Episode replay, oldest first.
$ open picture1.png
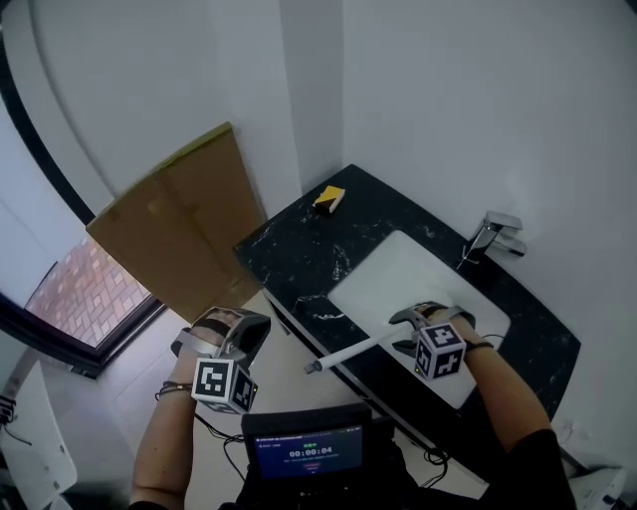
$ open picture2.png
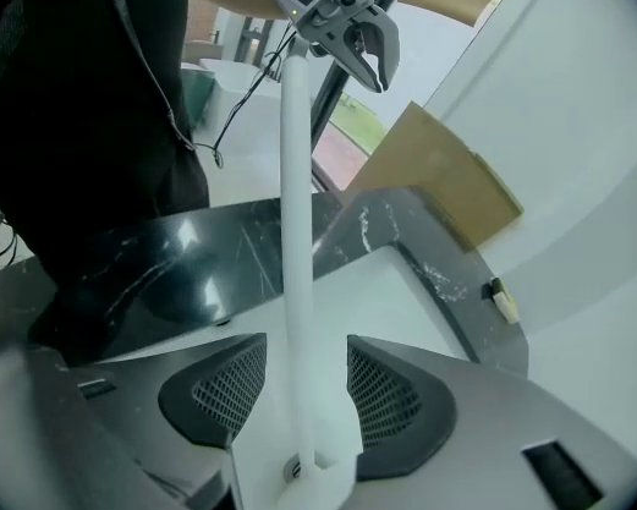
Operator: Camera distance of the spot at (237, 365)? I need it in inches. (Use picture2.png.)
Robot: 3.1 inches
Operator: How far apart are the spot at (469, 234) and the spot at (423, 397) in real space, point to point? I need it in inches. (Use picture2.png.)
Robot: 38.5 inches
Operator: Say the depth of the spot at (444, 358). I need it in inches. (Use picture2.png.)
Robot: 2.7 inches
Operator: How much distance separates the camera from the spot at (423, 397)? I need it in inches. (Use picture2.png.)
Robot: 2.2 inches
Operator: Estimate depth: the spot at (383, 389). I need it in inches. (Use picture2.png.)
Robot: 3.0 inches
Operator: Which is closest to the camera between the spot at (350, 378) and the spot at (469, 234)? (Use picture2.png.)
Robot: the spot at (350, 378)
